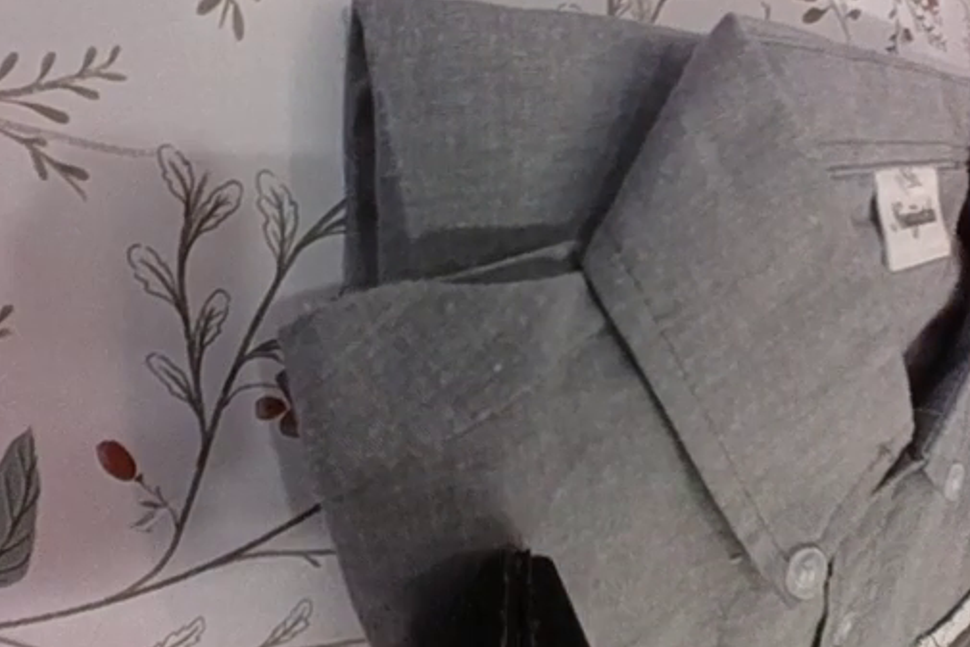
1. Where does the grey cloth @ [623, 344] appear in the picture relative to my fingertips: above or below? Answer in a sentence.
In the picture, the grey cloth @ [623, 344] is above the fingertips.
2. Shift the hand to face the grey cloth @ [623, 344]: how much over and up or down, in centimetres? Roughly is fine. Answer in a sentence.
It needs 2 centimetres right and 3 centimetres up.
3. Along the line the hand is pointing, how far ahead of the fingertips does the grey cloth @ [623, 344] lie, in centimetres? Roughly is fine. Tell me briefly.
Close to 3 centimetres.
